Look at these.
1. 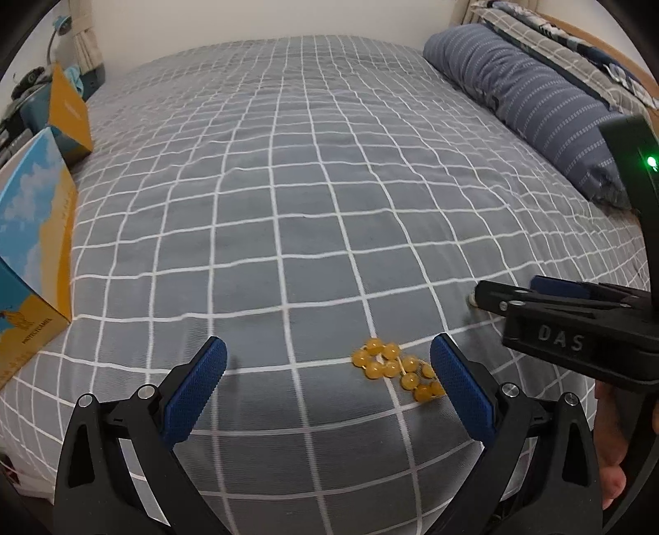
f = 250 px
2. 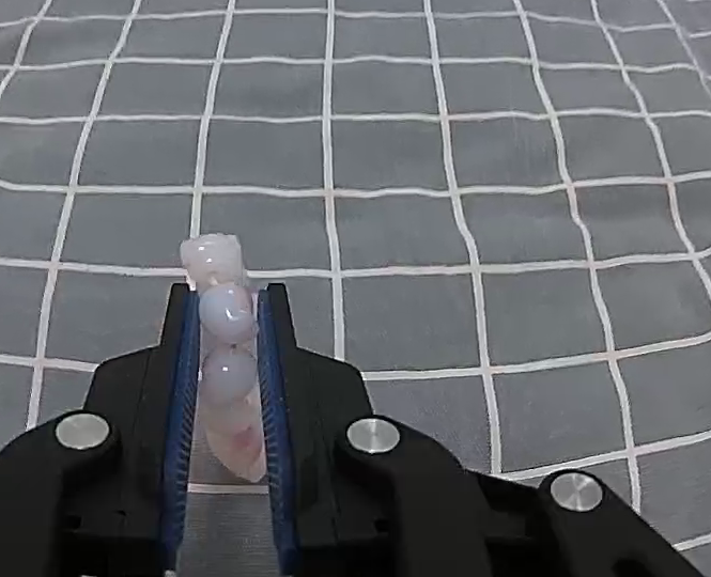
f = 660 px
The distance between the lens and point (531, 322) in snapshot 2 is 22.9 centimeters.
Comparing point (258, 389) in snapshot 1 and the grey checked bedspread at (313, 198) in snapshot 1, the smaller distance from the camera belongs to point (258, 389) in snapshot 1.
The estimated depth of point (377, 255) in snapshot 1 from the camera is 17.7 centimeters.
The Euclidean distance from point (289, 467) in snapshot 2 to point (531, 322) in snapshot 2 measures 16.7 centimeters.
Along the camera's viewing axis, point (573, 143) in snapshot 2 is 26.7 centimeters out.
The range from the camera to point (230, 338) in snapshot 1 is 13.7 centimeters.
